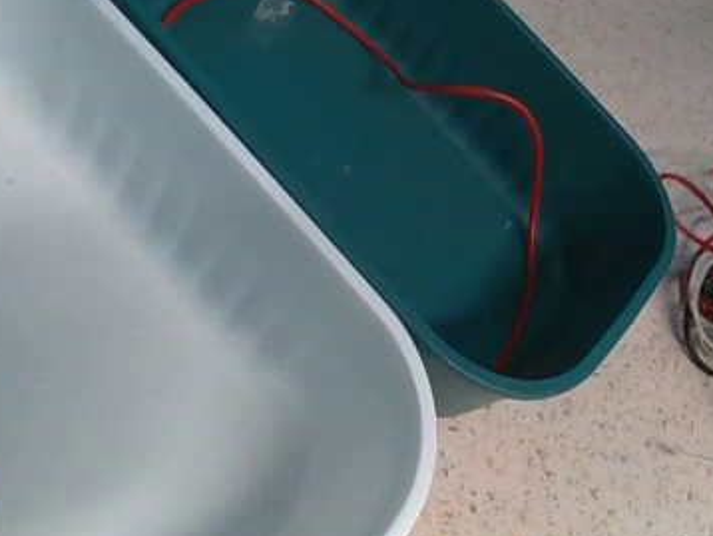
depth to the white tub at (383, 373):
0.242 m.
point (455, 236) depth estimate:
0.354 m.
nearest pick (point (289, 493), point (471, 279)):
Point (289, 493).
farther from camera (point (12, 26) vs point (700, 495)):
Point (700, 495).
direct distance the white tub at (383, 373)–point (289, 493):
0.057 m.
